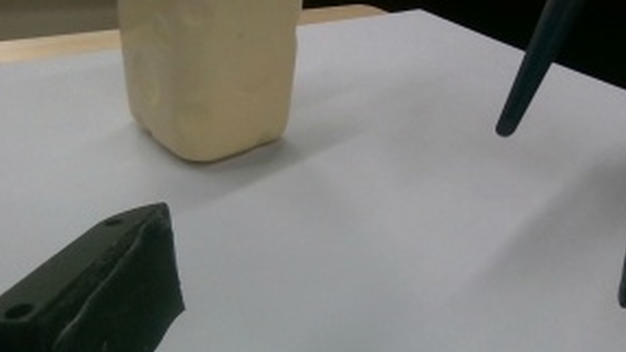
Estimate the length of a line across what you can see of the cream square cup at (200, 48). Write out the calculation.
Physical span ≈ 9.8 cm
Edges: (122, 48), (296, 48)
Span in pixels = 296 - 122 = 174 px
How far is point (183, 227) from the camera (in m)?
0.238
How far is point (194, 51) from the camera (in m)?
0.235
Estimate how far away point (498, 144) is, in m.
0.378
